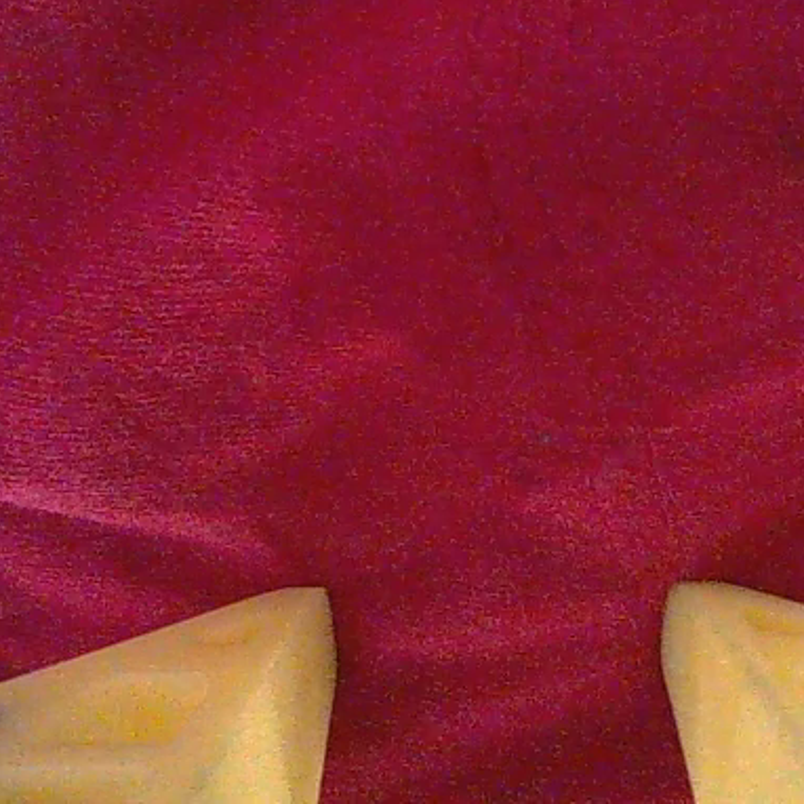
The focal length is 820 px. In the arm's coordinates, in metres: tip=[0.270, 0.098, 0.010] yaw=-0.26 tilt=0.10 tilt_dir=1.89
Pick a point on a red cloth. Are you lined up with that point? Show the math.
Red cloth: at (354, 194)
Going straight down, the gripper lands at: (505, 621)
Gap right in the image ≈ -0.012 m
Gap up in the image ≈ 0.051 m
Image right, in the arm's axes = (cos(yaw), sin(yaw)) = (cos(-0.26), sin(-0.26)) = (0.966, -0.257)
Image up, in the arm's axes = (-sin(yaw), cos(yaw)) = (0.257, 0.966)
Move = gap right × image right + gap up × image up = -0.012 × (0.966, -0.257) + 0.051 × (0.257, 0.966) = (0.002, 0.052) m
Goal = tip + move = (0.270, 0.098) + (0.002, 0.052) = (0.272, 0.150) m
Distance to move = √(0.002² + 0.052²) = 0.052 m
Lined up (within 0.02 m)? 0.052 ≥ 0.02, so no
